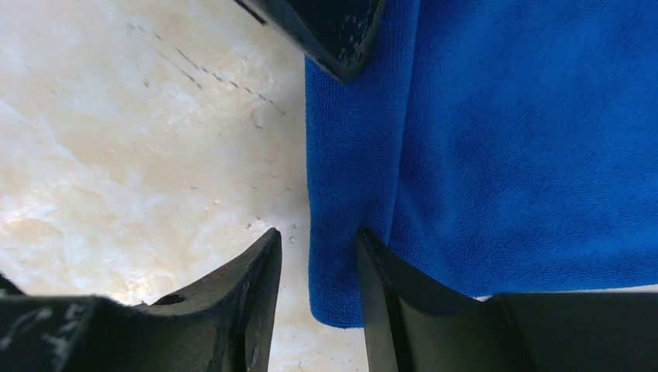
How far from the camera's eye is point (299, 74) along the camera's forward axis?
0.459 feet

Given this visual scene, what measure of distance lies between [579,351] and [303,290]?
16.1 cm

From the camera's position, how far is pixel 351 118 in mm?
128

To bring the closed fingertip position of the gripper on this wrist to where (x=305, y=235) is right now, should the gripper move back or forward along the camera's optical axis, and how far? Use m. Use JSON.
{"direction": "forward", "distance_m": 0.020}

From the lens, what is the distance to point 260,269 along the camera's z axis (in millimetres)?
98

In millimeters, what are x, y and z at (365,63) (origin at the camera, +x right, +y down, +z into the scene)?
(13, -45, 120)

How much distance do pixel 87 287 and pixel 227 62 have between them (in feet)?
0.453

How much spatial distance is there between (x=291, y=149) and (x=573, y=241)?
142 mm

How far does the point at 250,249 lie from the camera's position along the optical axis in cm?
11.4

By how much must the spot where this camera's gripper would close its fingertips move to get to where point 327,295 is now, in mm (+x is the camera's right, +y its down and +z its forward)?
(3, 30, 10)

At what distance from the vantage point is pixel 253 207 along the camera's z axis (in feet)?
0.530

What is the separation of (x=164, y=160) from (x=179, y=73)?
39 mm

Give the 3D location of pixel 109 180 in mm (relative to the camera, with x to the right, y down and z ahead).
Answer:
(-100, -3, 152)

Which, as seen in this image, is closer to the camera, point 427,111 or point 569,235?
point 427,111

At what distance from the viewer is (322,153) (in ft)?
0.439

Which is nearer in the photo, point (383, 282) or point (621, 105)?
point (383, 282)

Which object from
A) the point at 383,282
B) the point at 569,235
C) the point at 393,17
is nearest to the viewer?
the point at 383,282

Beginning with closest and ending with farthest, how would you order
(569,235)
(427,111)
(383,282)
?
(383,282) → (427,111) → (569,235)

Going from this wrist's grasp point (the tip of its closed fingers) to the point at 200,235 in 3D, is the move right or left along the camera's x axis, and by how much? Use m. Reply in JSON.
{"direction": "left", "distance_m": 0.060}

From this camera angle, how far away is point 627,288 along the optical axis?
0.169m

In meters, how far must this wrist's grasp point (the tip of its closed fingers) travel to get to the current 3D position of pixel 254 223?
0.037

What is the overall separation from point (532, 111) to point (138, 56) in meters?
0.164

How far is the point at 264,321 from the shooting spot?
0.339ft

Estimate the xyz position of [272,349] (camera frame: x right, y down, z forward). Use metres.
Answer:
(-0.033, 0.095, 0.197)

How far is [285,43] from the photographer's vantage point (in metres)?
0.135

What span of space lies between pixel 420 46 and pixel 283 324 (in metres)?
0.158

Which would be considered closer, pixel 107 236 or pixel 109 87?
pixel 109 87
